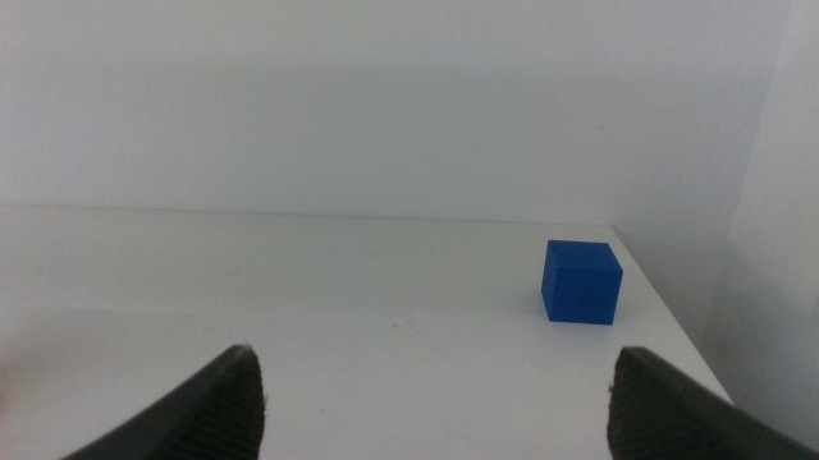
Where is the blue cube seen at (582, 281) left-right relative to the gripper fingers, and how far? Report lengths in cm. Roughly is fine. Answer: 13 cm to the right
Is the blue cube seen at (582, 281) beyond where the jaws end up after a 50 cm advance along their pointing direction? Write 1 for yes and 0 for no. Answer: 0
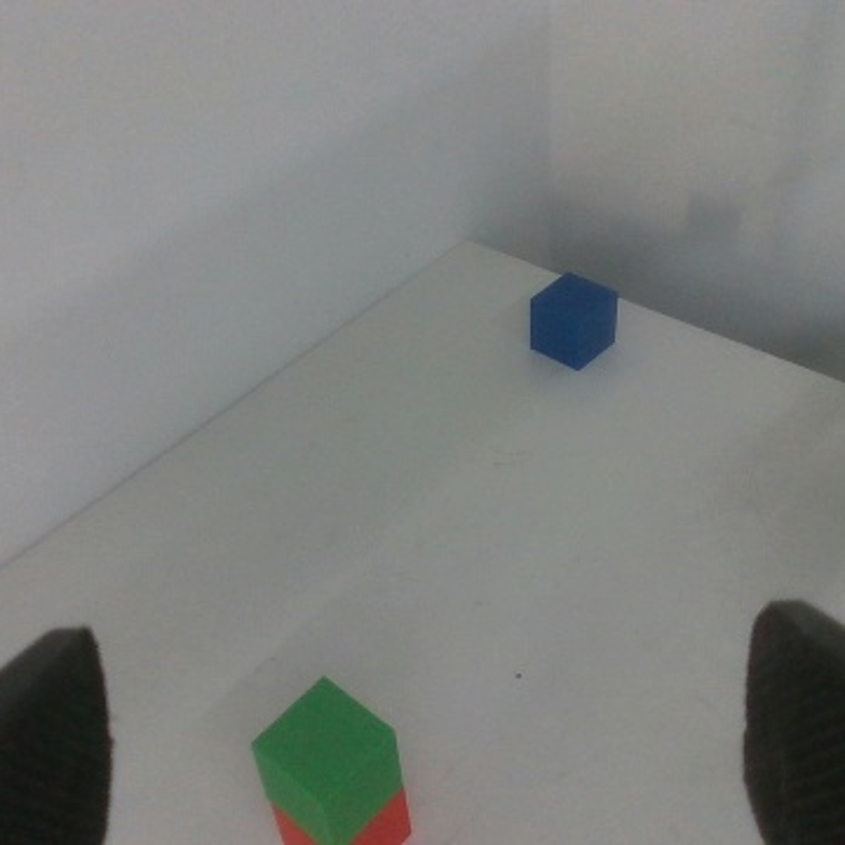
Where is the green cube seen at (329, 756) left-right relative to the gripper fingers, and how far? Report lengths in cm. Roughly is fine. Answer: 4 cm to the left
Is the green cube seen at (329, 756) beyond where the jaws end up after a 60 cm advance along their pointing direction? Write 1 for yes and 0 for no. Answer: 0
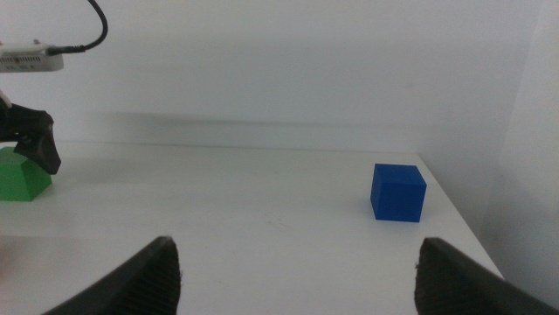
Where is the blue cube seen at (397, 192) left-right relative to the gripper fingers, and how far? Report lengths in cm. Roughly is fine. Answer: 13 cm to the right
Is the blue cube seen at (397, 192) beyond where the jaws end up after a 10 cm advance along their pointing direction? Write 1 for yes and 0 for no. Answer: 1
